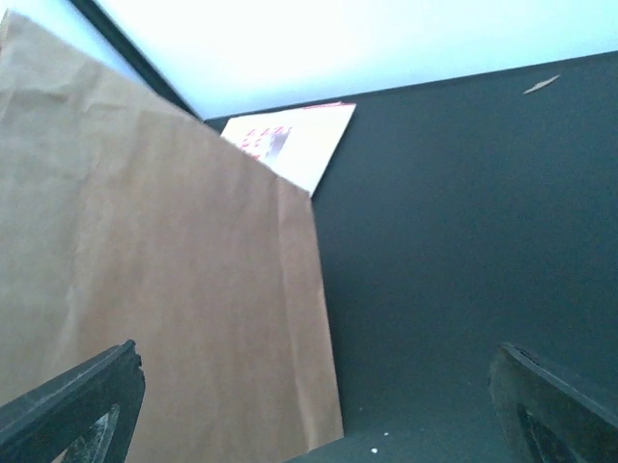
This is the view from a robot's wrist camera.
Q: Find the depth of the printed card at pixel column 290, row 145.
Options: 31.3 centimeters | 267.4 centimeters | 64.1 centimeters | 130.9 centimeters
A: 64.1 centimeters
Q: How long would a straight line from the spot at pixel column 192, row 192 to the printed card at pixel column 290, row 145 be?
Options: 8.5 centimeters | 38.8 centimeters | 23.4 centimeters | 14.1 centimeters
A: 38.8 centimeters
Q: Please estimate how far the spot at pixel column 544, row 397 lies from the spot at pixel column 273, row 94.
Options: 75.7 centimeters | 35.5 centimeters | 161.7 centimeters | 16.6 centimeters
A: 75.7 centimeters
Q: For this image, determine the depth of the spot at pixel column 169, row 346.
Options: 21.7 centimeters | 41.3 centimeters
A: 21.7 centimeters
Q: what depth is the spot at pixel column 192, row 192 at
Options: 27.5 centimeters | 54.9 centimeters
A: 27.5 centimeters
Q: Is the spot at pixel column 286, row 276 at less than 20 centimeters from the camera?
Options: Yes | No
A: No
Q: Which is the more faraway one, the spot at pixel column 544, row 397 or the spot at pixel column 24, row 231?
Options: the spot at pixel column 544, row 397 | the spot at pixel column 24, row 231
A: the spot at pixel column 24, row 231
